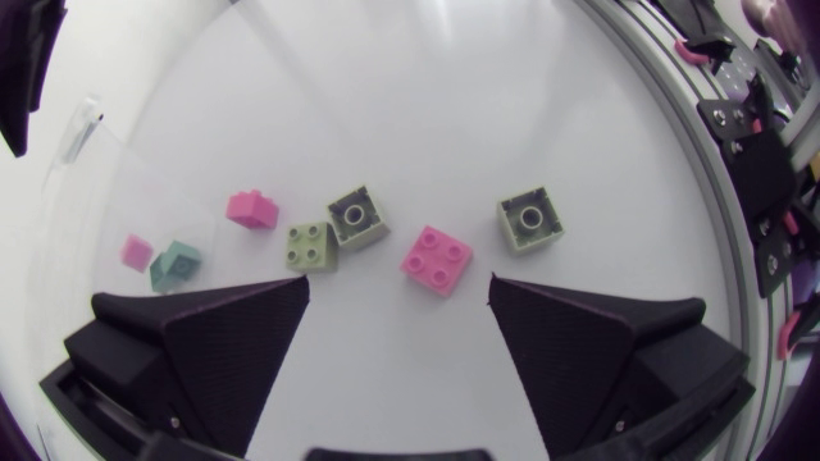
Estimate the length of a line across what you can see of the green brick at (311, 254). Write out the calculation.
True span ≈ 3.3 cm
Edges: (311, 223), (311, 272)
Span in the image = 272 - 223 = 49 px
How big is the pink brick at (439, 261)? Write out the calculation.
True span ≈ 3.2 cm
Edges: (413, 246), (460, 274)
Span in the image = sqrt((460 - 413)^2 + (274 - 246)^2) = 55 px
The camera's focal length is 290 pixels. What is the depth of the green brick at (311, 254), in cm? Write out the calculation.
Distance = focal length * true span / span in the image = 290 * 3.3 / 49 = 19.5 cm
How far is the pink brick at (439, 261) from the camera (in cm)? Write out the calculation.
Distance = focal length * true span / span in the image = 290 * 3.2 / 55 = 16.9 cm
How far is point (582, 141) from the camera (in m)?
0.18
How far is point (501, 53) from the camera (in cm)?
23.3
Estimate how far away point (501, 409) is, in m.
0.14
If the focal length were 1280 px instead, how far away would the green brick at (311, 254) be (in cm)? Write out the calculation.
Distance = focal length * true span / span in the image = 1280 * 3.3 / 49 = 86.2 cm
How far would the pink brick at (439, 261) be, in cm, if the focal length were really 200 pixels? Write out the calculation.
Distance = focal length * true span / span in the image = 200 * 3.2 / 55 = 11.6 cm
